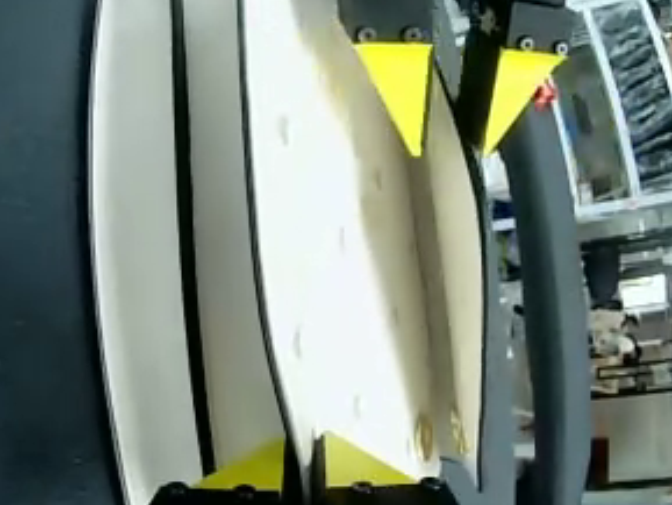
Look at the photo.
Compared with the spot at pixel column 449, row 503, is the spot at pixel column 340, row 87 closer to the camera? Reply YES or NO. NO
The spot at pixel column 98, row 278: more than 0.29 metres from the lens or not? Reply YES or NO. NO
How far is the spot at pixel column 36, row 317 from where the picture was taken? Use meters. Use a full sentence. The spot at pixel column 36, row 317 is at a depth of 0.106 metres.
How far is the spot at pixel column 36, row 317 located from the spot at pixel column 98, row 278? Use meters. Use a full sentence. In the real scene, the spot at pixel column 36, row 317 and the spot at pixel column 98, row 278 are separated by 0.021 metres, point to point.
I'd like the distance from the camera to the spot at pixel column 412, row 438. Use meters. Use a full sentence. The z-distance from the camera to the spot at pixel column 412, row 438 is 0.161 metres.
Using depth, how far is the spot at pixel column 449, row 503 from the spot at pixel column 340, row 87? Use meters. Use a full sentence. The 3D distance between the spot at pixel column 449, row 503 and the spot at pixel column 340, row 87 comes to 0.115 metres.
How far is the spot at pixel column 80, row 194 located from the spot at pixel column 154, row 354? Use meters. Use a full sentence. The distance of the spot at pixel column 80, row 194 from the spot at pixel column 154, row 354 is about 0.050 metres.
